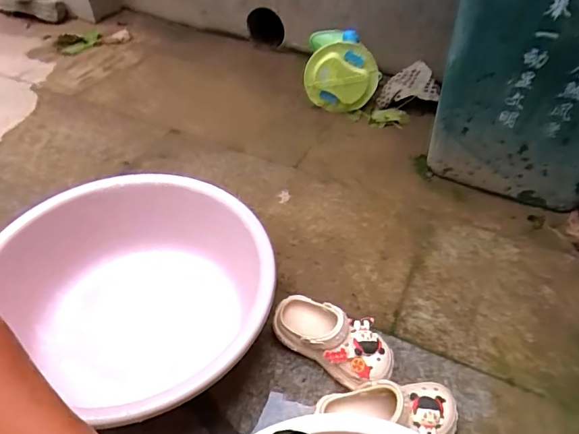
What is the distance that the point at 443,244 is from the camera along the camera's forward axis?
0.80 meters

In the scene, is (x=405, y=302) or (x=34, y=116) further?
(x=34, y=116)

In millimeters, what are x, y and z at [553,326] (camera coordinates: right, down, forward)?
(398, 166, 687)

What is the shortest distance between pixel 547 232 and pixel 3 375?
844mm

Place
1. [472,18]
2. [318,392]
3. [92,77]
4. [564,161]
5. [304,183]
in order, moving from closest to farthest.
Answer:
[318,392], [472,18], [564,161], [304,183], [92,77]

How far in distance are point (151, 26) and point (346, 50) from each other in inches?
29.23

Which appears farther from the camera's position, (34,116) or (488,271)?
(34,116)

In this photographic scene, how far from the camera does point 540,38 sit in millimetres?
671

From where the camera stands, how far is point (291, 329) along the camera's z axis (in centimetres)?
63.3

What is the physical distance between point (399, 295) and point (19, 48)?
125.0cm

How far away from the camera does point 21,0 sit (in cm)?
134.6

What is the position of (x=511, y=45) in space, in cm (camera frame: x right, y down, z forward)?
(34.3, -26.5, 70.3)

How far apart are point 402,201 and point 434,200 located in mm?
60

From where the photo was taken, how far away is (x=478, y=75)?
751mm

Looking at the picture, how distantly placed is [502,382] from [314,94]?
73.8 centimetres

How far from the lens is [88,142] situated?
1.00 meters

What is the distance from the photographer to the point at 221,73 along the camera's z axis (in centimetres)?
127.2

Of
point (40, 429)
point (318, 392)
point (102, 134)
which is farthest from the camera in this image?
point (102, 134)

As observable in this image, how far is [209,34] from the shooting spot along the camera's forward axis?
135.1 cm

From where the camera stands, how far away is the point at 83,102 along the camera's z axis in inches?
41.70

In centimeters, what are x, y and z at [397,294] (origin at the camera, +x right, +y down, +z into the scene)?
(17.4, 12.5, 73.2)

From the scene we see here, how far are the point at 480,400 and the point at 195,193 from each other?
498 millimetres

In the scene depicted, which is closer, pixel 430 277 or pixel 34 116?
pixel 430 277
